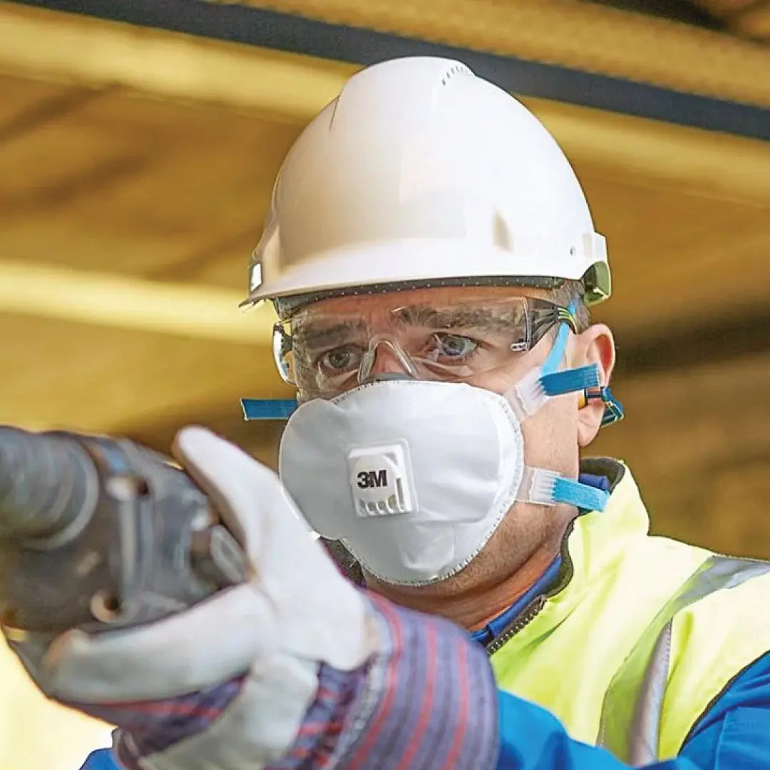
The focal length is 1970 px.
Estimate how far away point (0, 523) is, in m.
0.752
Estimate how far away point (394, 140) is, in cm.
121.0
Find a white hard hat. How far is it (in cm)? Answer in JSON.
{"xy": [423, 192], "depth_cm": 119.7}
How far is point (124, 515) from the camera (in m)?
0.762
